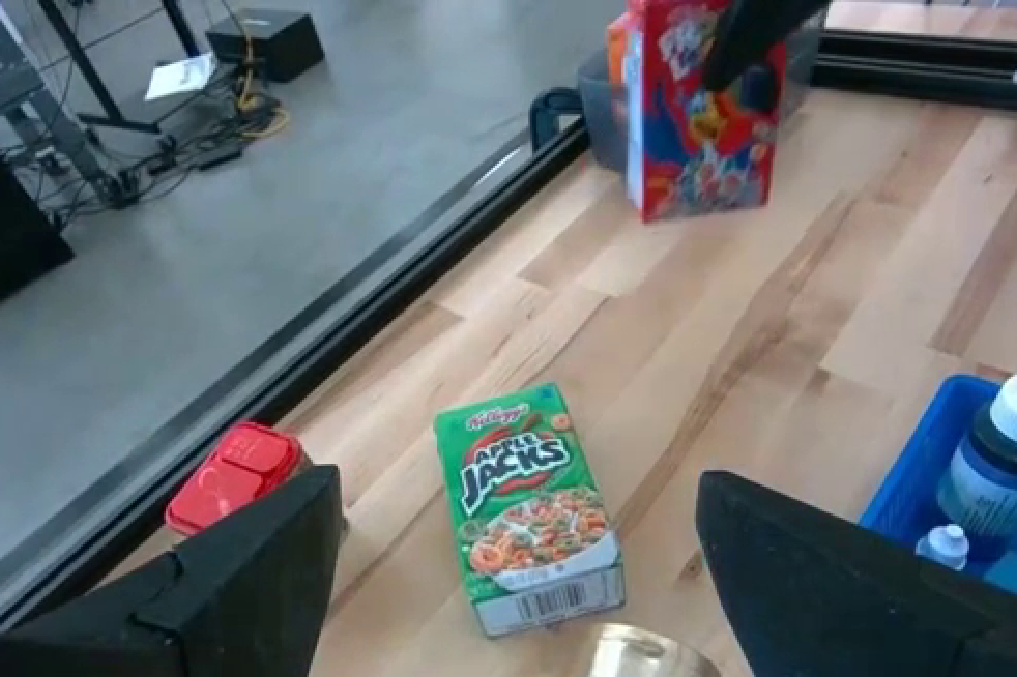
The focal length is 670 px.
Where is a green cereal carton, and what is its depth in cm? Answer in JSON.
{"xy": [539, 547], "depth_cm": 32.1}
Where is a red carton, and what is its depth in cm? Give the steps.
Location: (699, 131)
Opposite edges: (630, 110), (777, 110)
Size in pixels = 777 - 630 = 147 px
Actual size: about 7.5 cm
Distance = focal length * actual size / size in pixels = 670 * 7.5 / 147 = 34.2 cm
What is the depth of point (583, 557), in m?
0.312
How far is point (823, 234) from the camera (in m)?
0.480
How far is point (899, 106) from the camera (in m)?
0.563
